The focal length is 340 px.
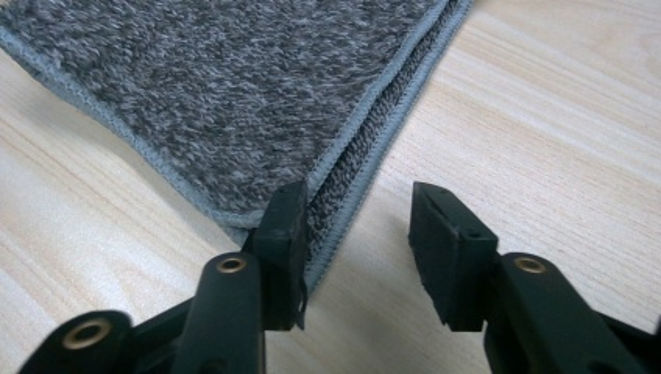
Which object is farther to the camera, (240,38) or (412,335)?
(240,38)

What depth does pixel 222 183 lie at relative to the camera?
0.099m

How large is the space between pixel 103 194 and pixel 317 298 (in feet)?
0.279

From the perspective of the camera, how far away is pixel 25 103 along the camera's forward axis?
0.451 feet

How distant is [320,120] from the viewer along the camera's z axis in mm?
112

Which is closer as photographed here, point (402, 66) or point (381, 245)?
point (381, 245)

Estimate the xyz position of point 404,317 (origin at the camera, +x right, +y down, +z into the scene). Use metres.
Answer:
(0.023, 0.040, 0.103)

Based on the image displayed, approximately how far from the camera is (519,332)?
0.179ft

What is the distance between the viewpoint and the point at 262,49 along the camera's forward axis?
134 millimetres

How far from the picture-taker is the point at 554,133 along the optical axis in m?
0.127

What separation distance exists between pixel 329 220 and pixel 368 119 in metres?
0.043

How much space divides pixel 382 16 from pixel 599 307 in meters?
0.134

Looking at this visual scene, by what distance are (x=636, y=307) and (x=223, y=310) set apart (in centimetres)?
12.1

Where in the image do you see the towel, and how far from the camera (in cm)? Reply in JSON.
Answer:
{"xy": [234, 77], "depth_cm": 12.4}

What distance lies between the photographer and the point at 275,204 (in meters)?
0.081

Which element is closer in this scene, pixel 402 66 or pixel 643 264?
pixel 643 264

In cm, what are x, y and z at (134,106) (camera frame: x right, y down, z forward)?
(-6.6, -2.7, 11.4)

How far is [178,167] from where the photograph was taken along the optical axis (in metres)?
0.101
